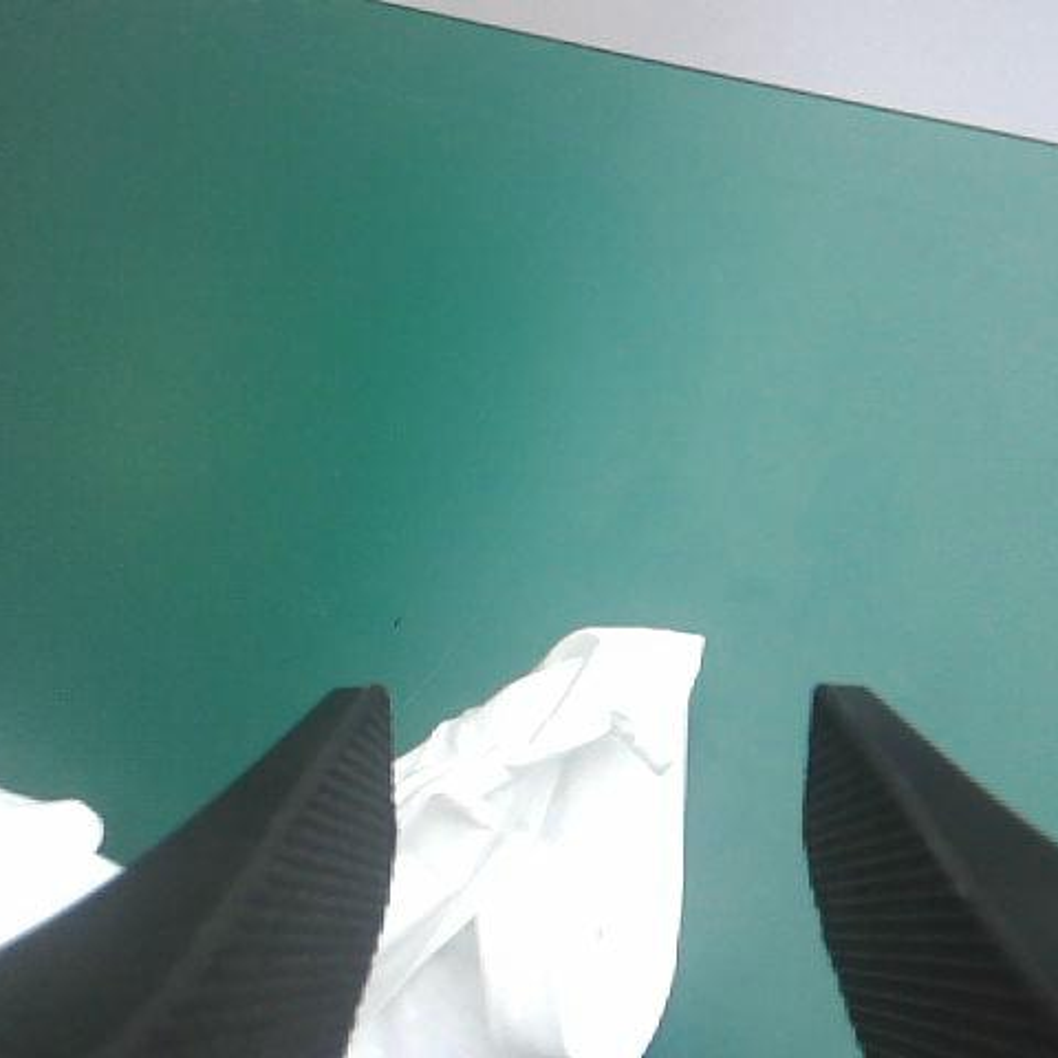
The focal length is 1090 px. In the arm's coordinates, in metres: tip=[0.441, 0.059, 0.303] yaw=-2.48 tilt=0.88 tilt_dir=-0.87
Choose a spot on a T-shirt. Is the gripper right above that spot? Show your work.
T-shirt: at (563, 880)
Going straight down, the gripper lands at: (601, 962)
Gap right in the image ≈ -0.011 m
Gap up in the image ≈ 0.020 m
Image right, in the arm's axes = (cos(yaw), sin(yaw)) = (cos(-2.48), sin(-2.48)) = (-0.789, -0.614)
Image up, in the arm's axes = (-sin(yaw), cos(yaw)) = (0.614, -0.789)
Move = gap right × image right + gap up × image up = -0.011 × (-0.789, -0.614) + 0.020 × (0.614, -0.789) = (0.021, -0.009) m
New position = tip + move = (0.441, 0.059) + (0.021, -0.009) = (0.462, 0.050) m
Distance to move = √(0.021² + (-0.009)²) = 0.023 m
Lined up (within 0.02 m)? 0.023 ≥ 0.02, so no
